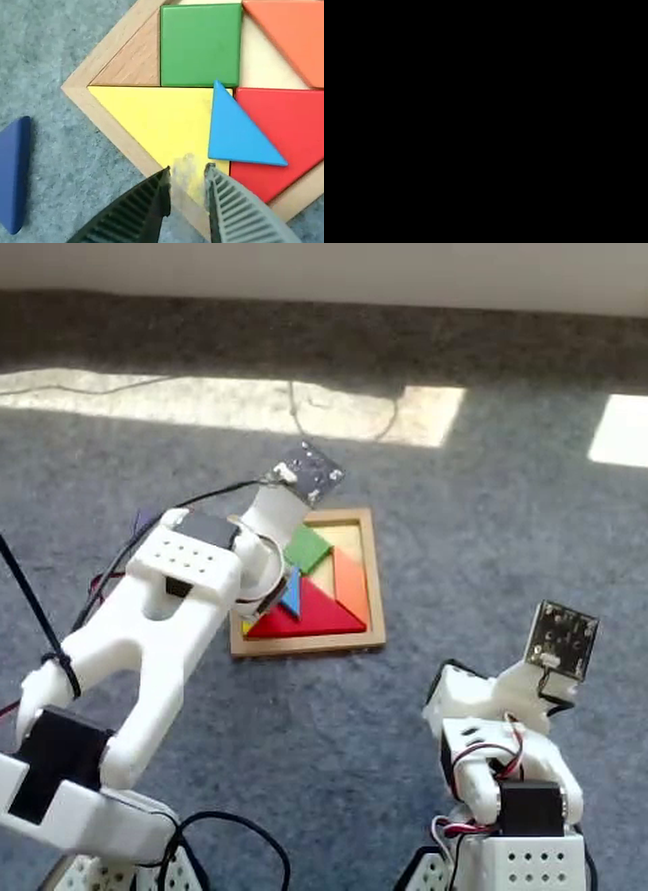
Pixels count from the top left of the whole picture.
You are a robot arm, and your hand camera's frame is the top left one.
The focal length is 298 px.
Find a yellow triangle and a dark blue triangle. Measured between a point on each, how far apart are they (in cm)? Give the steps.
Yellow triangle: at (152, 116), depth ≈ 14.0 cm
Dark blue triangle: at (2, 173), depth ≈ 15.7 cm
Gap across the image ≈ 8.5 cm
Depth gap = 15.7 - 14.0 = 1.7 cm
Distance = √(gap across the image² + depth gap²) = √(8.5² + 1.7²) = 8.7 cm
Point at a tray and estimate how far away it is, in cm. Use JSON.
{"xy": [114, 44], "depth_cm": 13.8}
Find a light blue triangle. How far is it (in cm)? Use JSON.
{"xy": [234, 129], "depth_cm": 13.2}
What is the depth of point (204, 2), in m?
0.137
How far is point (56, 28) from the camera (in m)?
0.151
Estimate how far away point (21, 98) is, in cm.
15.9
